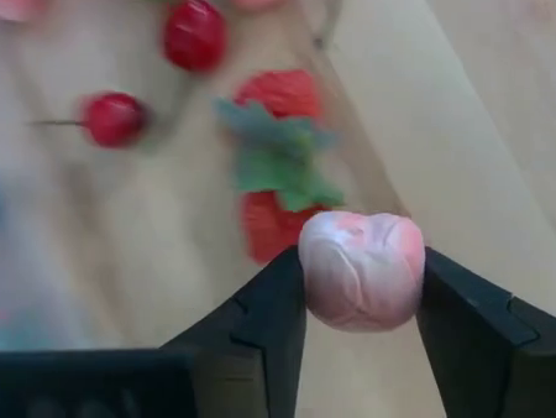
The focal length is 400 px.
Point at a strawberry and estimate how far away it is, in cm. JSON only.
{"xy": [281, 89], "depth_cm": 13.7}
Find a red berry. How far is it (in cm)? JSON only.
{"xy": [197, 34], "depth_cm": 14.3}
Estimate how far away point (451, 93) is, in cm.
15.4
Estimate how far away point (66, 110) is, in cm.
16.7
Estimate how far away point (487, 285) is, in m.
0.081
